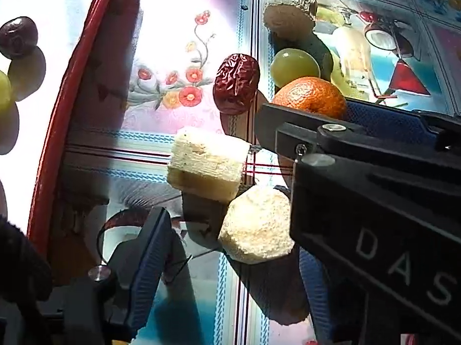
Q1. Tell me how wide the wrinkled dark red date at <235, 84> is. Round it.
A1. 2 centimetres.

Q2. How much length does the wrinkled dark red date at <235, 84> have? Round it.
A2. 3 centimetres.

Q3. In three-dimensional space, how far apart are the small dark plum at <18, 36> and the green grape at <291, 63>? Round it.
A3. 15 centimetres.

